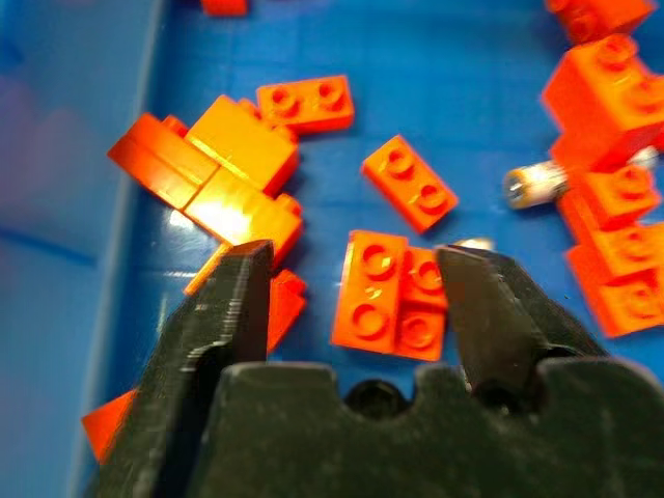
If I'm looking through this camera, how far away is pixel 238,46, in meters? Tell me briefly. Roughly 0.150 m from the viewpoint.
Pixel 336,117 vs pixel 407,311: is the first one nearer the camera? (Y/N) N
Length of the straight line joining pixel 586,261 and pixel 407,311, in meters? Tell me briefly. Around 0.062 m, point to point.
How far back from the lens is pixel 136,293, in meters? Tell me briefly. About 0.122 m from the camera.
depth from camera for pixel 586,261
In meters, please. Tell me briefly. It's about 0.128 m away.
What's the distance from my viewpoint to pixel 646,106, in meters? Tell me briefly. Around 0.109 m.
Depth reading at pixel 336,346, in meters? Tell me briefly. Approximately 0.124 m.
